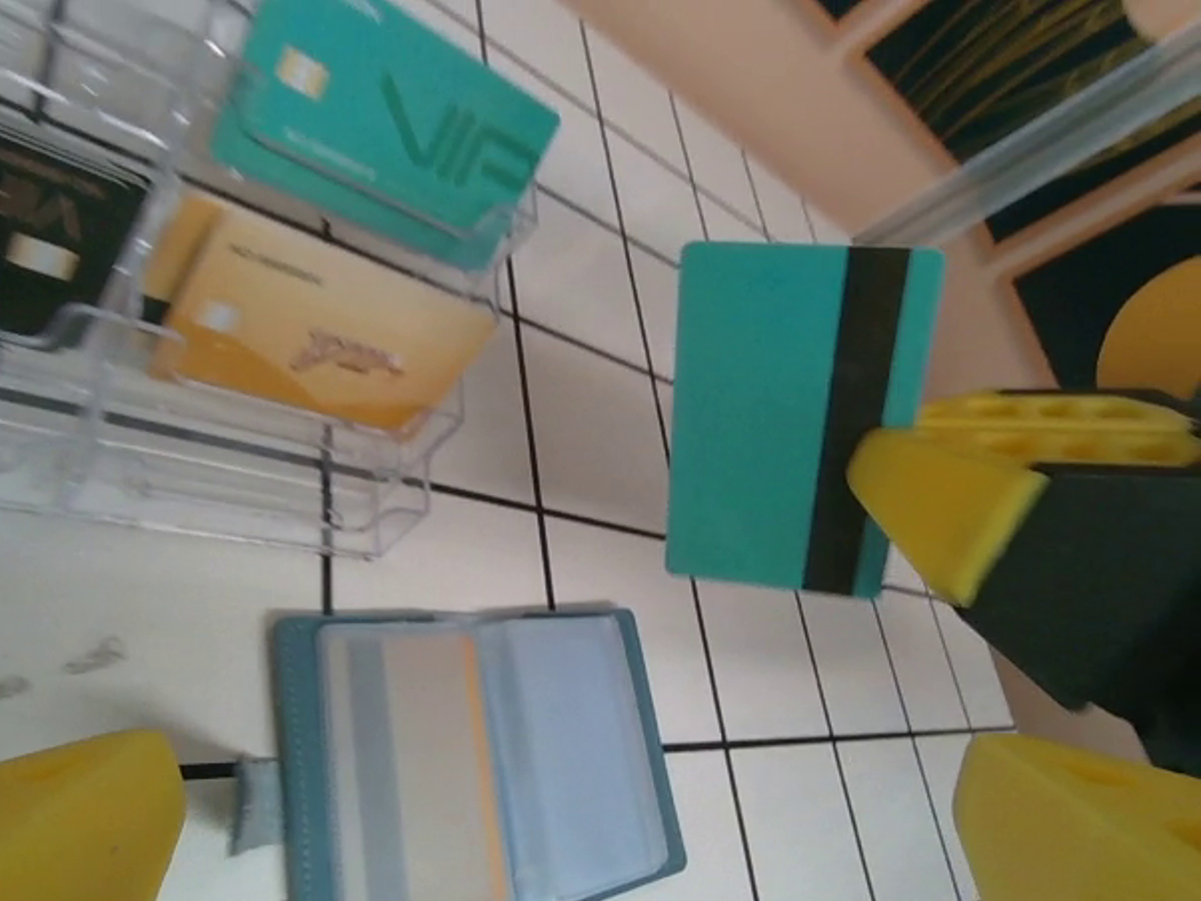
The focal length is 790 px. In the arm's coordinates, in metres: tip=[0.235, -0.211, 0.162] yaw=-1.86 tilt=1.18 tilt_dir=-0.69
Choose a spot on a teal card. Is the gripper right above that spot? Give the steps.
Teal card: at (772, 406)
Where the gripper would land: (123, 868)
Error right in the image ~ 0.066 m
Error up in the image ~ 0.088 m
Image right, in the arm's axes = (cos(yaw), sin(yaw)) = (cos(-1.86), sin(-1.86)) = (-0.285, -0.958)
Image up, in the arm's axes = (-sin(yaw), cos(yaw)) = (0.958, -0.285)
Move = error right * image right + error up * image up = 0.066 * (-0.285, -0.958) + 0.088 * (0.958, -0.285) = (0.065, -0.088) m
Target = tip + move = (0.235, -0.211) + (0.065, -0.088) = (0.300, -0.299) m
Length of the move = sqrt(0.065**2 + (-0.088)**2) = 0.109 m
Lined up (within 0.02 m)? 0.109 >= 0.02, so no
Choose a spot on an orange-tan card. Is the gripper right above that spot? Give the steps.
Orange-tan card: at (426, 776)
Where the gripper would land: (123, 868)
Error right in the image ~ 0.079 m
Error up in the image ~ 0.032 m
Image right, in the arm's axes = (cos(yaw), sin(yaw)) = (cos(-1.86), sin(-1.86)) = (-0.285, -0.958)
Image up, in the arm's axes = (-sin(yaw), cos(yaw)) = (0.958, -0.285)
Move = error right * image right + error up * image up = 0.079 * (-0.285, -0.958) + 0.032 * (0.958, -0.285) = (0.008, -0.085) m
Target = tip + move = (0.235, -0.211) + (0.008, -0.085) = (0.243, -0.296) m
Length of the move = sqrt(0.008**2 + (-0.085)**2) = 0.085 m
Lined up (within 0.02 m)? 0.085 >= 0.02, so no
